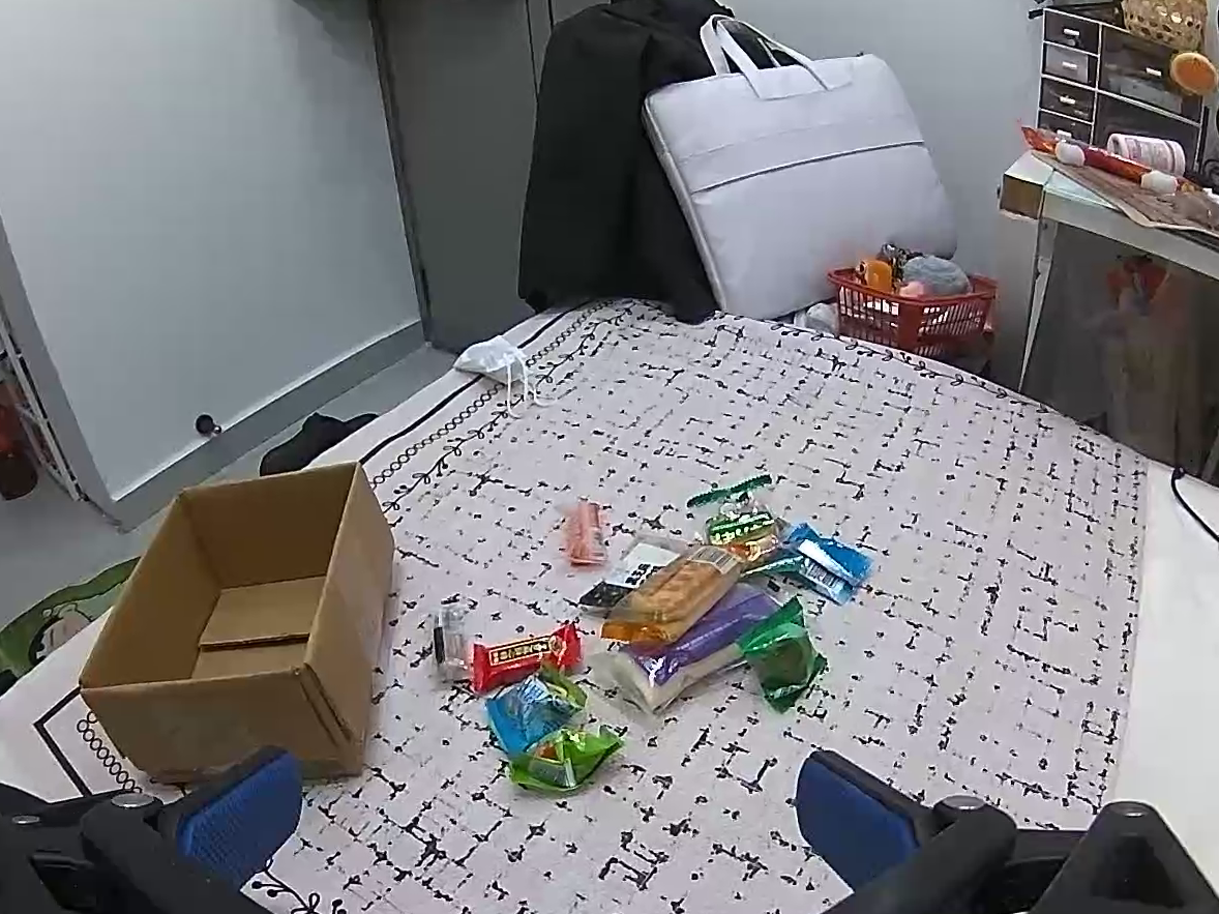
> To place the dark green packet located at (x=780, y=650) at the patterned white cloth located at (x=981, y=659), which direction across the image would it travel, left or right?
[a] right
[b] left
[a] right
> Is the red basket located at (x=935, y=327) supposed to come closer to the camera or go farther from the camera to get to the dark green packet?
[a] closer
[b] farther
[a] closer
> Destination is the patterned white cloth located at (x=981, y=659). Moving the red basket located at (x=935, y=327) there: closer to the camera or farther from the camera?
[a] farther
[b] closer
[b] closer
> Take the patterned white cloth located at (x=981, y=659) as the reference point: in the frame, is the red basket located at (x=935, y=327) up or down from it?
[a] up
[b] down
[a] up
